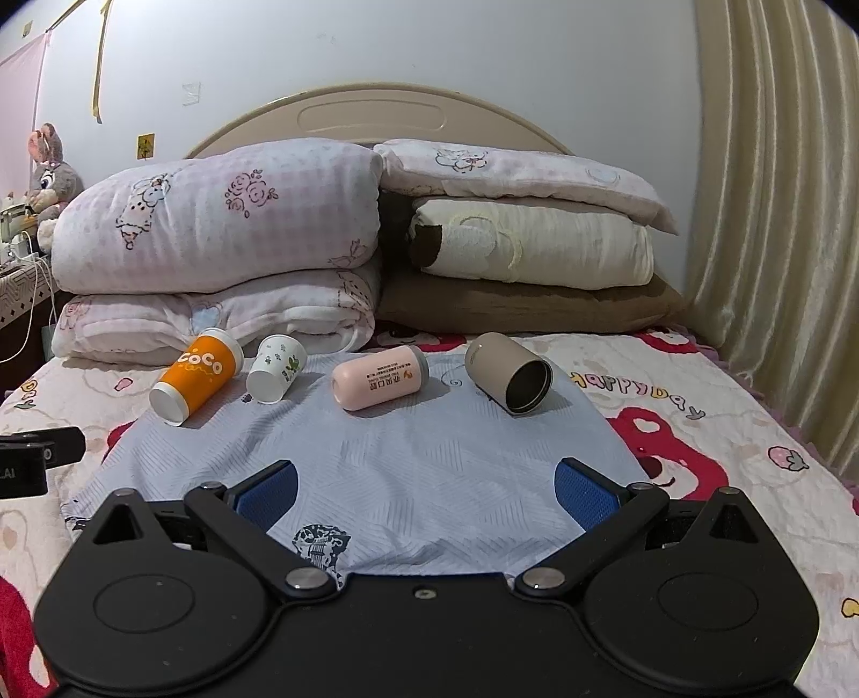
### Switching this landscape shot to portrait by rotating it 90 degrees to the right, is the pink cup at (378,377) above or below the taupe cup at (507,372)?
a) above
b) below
a) above

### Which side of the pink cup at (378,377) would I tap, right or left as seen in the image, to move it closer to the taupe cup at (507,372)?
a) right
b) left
b) left

